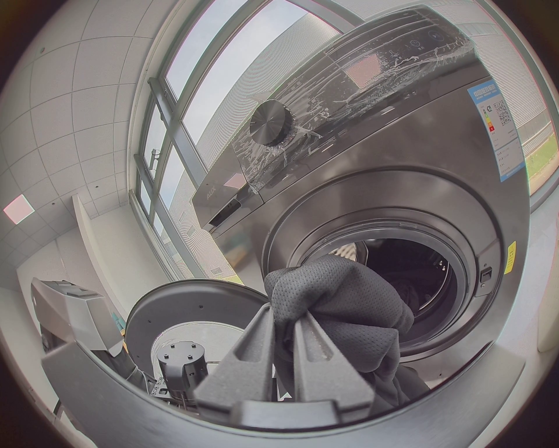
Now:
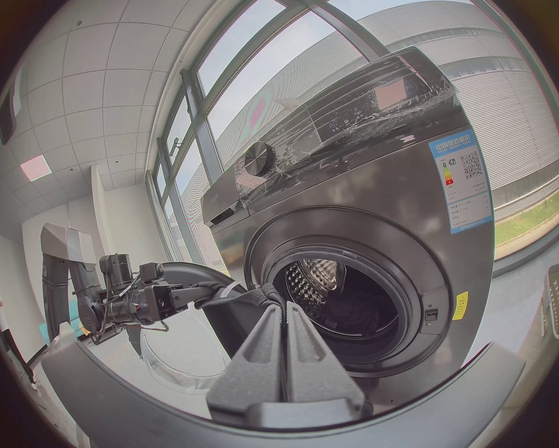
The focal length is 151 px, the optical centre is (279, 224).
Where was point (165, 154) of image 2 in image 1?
[144, 169]
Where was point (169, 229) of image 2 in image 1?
[163, 247]
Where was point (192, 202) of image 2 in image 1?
[182, 214]
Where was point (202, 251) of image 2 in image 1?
[201, 262]
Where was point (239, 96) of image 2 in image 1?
[213, 92]
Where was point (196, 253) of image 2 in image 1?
[195, 266]
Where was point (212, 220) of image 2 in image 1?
[212, 222]
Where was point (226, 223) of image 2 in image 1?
[230, 221]
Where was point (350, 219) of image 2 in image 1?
[407, 180]
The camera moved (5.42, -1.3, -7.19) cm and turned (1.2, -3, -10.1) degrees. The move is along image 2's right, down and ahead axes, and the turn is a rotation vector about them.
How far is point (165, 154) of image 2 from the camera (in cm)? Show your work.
In image 1: (144, 169)
Lens distortion: too large to triangulate
Depth by eye ≈ 223.3 cm
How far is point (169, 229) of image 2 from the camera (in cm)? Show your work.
In image 1: (163, 247)
Lens distortion: too large to triangulate
Depth by eye ≈ 302.3 cm
